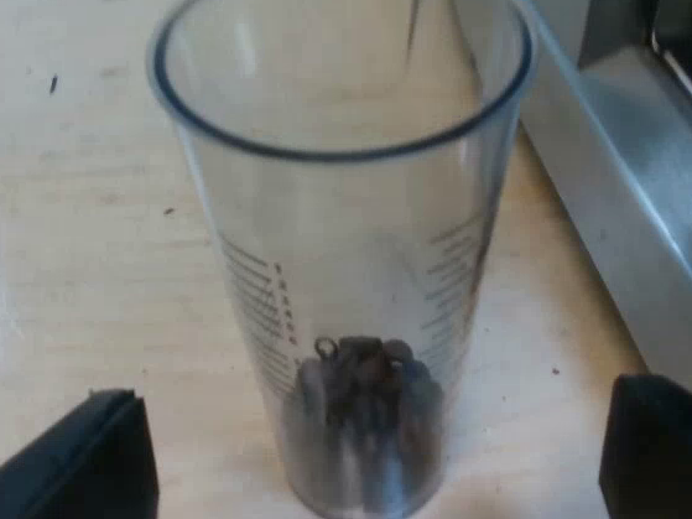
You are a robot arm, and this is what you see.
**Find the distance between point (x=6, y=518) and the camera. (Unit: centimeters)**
approximately 8.0 cm

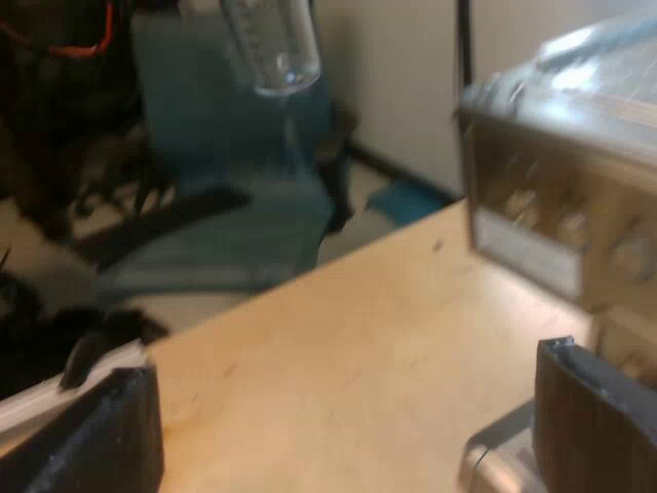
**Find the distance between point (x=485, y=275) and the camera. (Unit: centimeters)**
approximately 72.4 cm

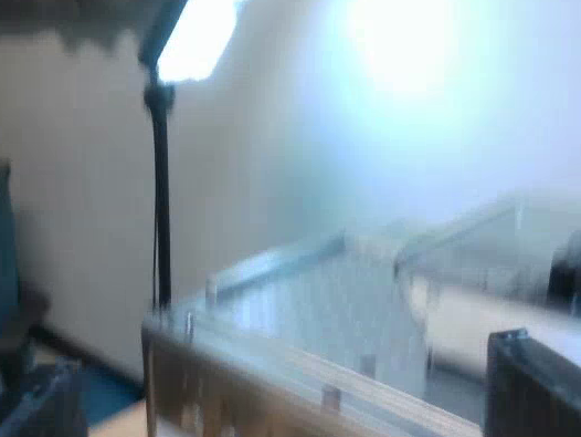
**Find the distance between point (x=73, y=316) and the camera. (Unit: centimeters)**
approximately 257.0 cm

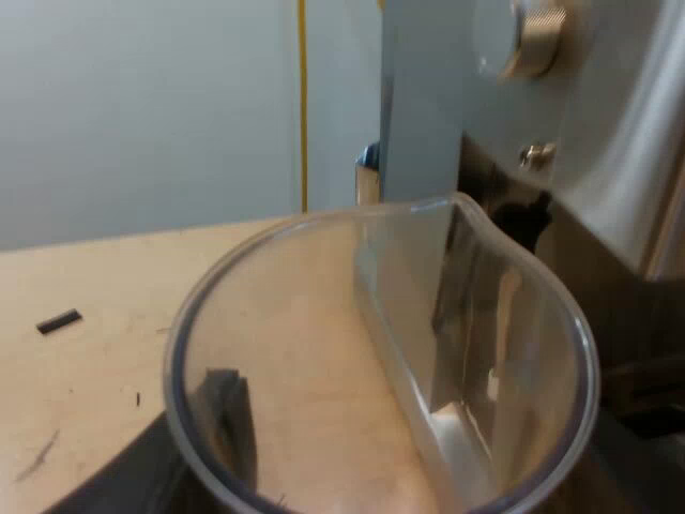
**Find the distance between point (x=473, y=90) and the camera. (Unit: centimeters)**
approximately 26.6 cm

